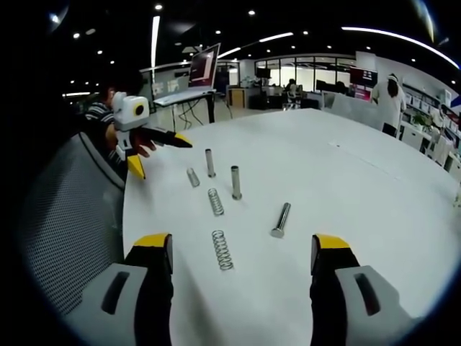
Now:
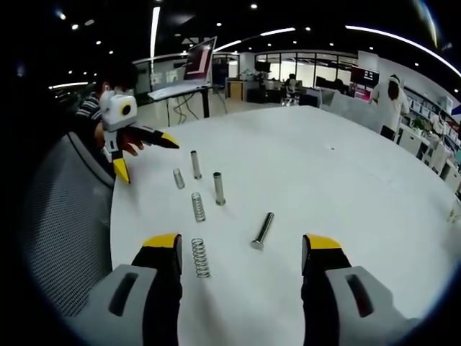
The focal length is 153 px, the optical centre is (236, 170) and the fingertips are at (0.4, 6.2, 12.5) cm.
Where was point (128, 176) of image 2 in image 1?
[143, 173]
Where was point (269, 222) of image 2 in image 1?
[286, 211]
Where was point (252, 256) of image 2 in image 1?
[272, 246]
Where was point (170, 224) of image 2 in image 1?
[186, 220]
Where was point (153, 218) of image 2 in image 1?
[168, 216]
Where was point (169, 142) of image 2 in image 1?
[182, 141]
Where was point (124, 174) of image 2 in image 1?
[139, 169]
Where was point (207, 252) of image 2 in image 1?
[227, 244]
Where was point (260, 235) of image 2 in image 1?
[279, 224]
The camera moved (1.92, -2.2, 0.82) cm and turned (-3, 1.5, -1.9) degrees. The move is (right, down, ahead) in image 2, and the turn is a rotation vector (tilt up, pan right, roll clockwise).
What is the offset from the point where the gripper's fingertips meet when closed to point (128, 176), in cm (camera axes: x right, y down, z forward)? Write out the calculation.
In image 1: (143, 173)
Lens distortion: too large to triangulate
Depth ≈ 19.9 cm
Right of the camera ≈ -17.1 cm
Down from the camera ≈ 1.0 cm
Offset = (right, down, depth) − fingertips = (-17.1, 1.0, 19.9) − (0.4, 6.2, 12.5) = (-17.5, -5.2, 7.4) cm
Is that point where the fingertips would close? no
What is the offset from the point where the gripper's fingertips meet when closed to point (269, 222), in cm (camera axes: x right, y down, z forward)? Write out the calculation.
In image 1: (286, 211)
Lens distortion: small
Without the rotation = (286, 211) rotated by (3, -1.5, 1.9) degrees = (280, 204)
Disparity in y = 204 − 222 = -18 px
Pixels from centre = 204 − 170 = 34 px
Depth = (focal length × move down − pixels from centre × move ahead) ÷ disparity = (153 × (-2.2) − 34 × 0.82) ÷ (-18) = (-336.6 − 27.88) ÷ (-18) = -364.48 ÷ (-18) = 20.2 cm
Right of the camera ≈ 4.7 cm
Down from the camera ≈ 7.3 cm
Offset = (right, down, depth) − fingertips = (4.7, 7.3, 20.2) − (0.4, 6.2, 12.5) = (4.3, 1.1, 7.7) cm
Is that point where the fingertips would close? no
